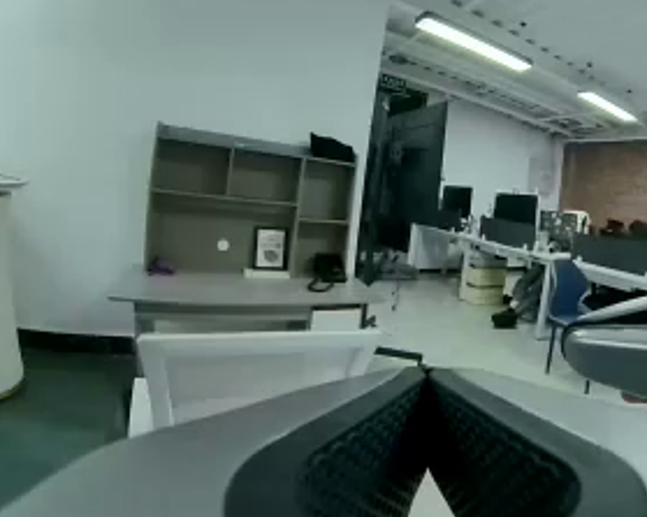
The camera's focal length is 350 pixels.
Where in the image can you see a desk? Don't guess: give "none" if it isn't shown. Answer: (x=242, y=290)
